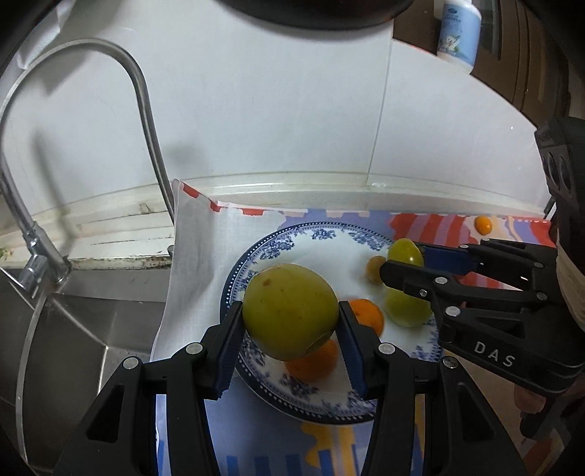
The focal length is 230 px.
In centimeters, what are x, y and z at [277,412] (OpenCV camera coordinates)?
(-1.0, 12.4, 13.8)

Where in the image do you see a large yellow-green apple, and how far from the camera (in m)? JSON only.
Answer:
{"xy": [289, 311], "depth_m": 0.090}

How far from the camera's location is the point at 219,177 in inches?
10.20

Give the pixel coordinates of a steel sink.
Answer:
(91,330)

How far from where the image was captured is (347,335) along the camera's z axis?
3.56 inches

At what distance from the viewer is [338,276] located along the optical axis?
0.229 m

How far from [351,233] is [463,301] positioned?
19.3 cm

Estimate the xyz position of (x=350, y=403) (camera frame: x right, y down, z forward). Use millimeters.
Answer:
(45, 115, 135)

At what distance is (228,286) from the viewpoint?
202 mm

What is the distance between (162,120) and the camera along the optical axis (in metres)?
0.193

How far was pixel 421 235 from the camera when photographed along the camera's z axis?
0.936 ft

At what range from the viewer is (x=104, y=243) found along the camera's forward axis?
10.11 inches

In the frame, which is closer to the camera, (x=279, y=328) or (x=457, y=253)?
(x=279, y=328)

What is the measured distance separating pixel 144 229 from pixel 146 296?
105mm

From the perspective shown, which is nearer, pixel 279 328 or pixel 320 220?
pixel 279 328

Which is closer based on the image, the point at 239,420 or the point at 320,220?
the point at 239,420

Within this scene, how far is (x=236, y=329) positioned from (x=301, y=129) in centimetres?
21.8

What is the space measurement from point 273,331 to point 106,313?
0.253 metres

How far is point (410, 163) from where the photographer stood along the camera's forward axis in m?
0.265
